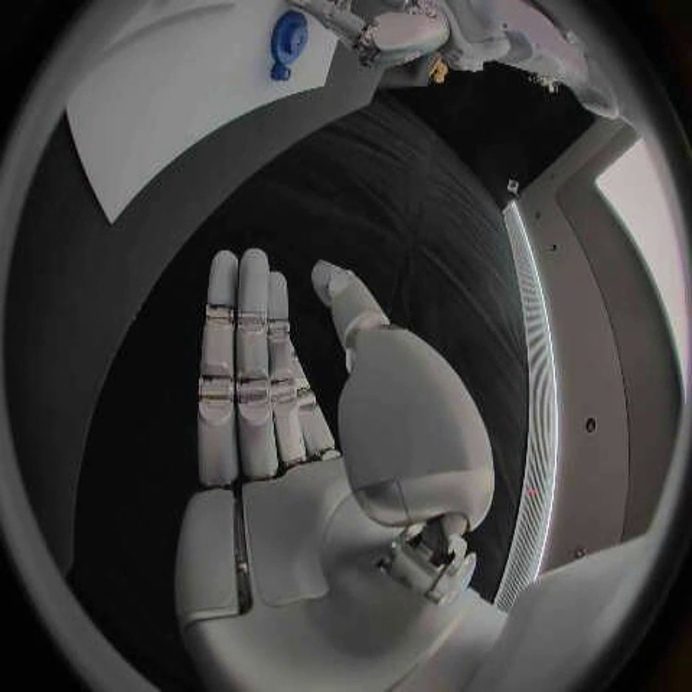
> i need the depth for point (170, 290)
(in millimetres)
178
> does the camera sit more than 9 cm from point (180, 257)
Yes
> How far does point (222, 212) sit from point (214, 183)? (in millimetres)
39
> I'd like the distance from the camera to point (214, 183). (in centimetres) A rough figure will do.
19
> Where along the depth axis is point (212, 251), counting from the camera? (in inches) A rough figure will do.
8
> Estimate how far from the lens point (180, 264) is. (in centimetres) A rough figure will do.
19
